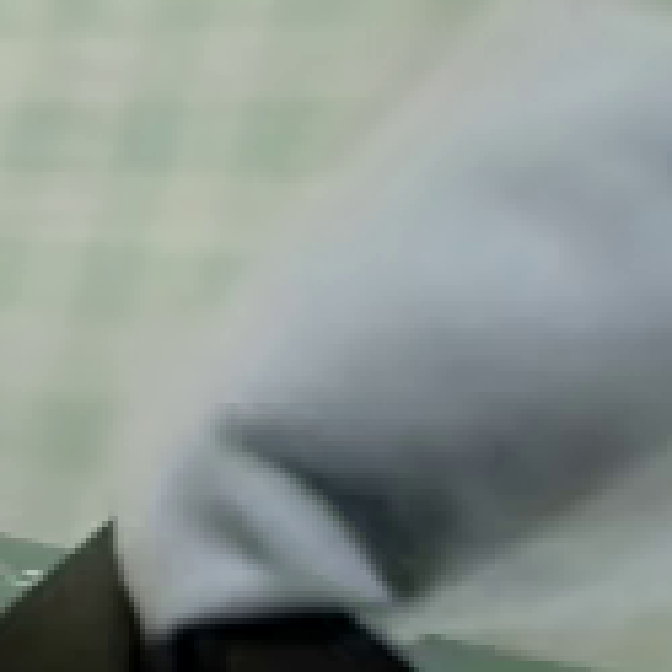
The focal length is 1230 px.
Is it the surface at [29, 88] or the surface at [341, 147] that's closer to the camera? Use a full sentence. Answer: In the comparison between the surface at [29, 88] and the surface at [341, 147], the closer to the camera is the surface at [341, 147].
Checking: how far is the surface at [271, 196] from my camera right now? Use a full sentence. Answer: The scene depth at the surface at [271, 196] is 58.9 centimeters.
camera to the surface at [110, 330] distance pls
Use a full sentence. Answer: Measured from the camera, the surface at [110, 330] is 62.0 centimeters away.
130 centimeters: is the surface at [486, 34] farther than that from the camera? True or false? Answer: False.
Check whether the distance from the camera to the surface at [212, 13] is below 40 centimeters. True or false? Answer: False.
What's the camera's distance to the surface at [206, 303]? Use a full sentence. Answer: The estimated depth of the surface at [206, 303] from the camera is 59.8 centimeters.
